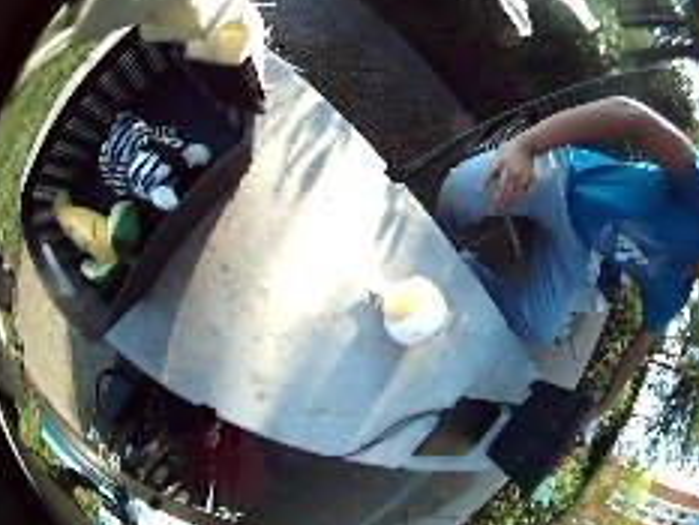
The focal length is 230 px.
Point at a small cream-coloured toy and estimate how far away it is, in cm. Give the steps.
Location: (412, 307)
Opposite edges: (403, 279), (423, 339)
Span in the image = √((423 − 403)² + (339 − 279)²) = 63 px
True span ≈ 10.9 cm
Depth = focal length × true span / span in the image = 230 × 10.9 / 63 = 39.8 cm
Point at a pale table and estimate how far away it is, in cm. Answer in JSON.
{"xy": [286, 271], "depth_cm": 35.4}
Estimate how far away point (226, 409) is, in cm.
32.8
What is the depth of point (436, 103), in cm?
102.7
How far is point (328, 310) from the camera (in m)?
0.39
